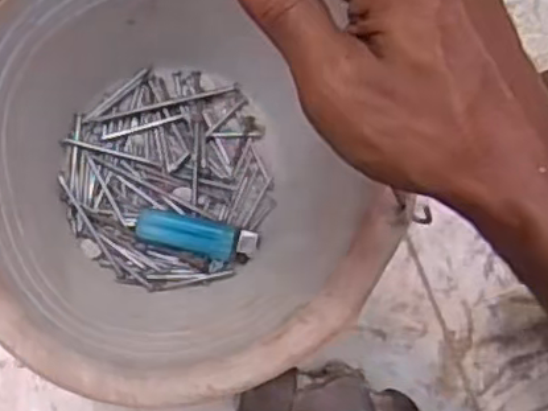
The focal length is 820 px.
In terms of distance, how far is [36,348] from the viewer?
390 millimetres

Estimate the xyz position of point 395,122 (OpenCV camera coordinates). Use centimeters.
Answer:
(3.5, -2.4, 24.1)

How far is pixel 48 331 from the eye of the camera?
0.401 m

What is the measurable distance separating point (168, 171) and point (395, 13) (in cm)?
33.3

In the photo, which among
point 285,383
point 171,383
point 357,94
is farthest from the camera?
point 285,383

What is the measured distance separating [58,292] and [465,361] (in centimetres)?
29.4

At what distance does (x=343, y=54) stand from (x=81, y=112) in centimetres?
35.3

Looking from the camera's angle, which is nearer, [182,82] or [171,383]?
[171,383]

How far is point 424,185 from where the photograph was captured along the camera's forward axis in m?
0.250

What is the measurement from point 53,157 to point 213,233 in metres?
0.117

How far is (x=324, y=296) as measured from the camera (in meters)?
0.414

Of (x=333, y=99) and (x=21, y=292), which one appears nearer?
(x=333, y=99)

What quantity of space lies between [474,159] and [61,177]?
1.171ft

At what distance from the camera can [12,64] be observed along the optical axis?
1.438ft

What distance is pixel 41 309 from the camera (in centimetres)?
41.5

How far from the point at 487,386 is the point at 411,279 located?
9.1 cm

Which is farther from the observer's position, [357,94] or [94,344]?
[94,344]

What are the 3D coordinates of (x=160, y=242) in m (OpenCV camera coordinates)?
(-0.076, 0.025, 0.544)

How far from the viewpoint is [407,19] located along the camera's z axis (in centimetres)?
23.9

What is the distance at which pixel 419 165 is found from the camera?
245 millimetres

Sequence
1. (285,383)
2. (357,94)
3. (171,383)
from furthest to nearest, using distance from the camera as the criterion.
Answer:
(285,383), (171,383), (357,94)

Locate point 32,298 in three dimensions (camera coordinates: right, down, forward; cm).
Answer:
(-12.6, 4.8, 41.7)

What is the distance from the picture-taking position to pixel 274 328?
41.3cm
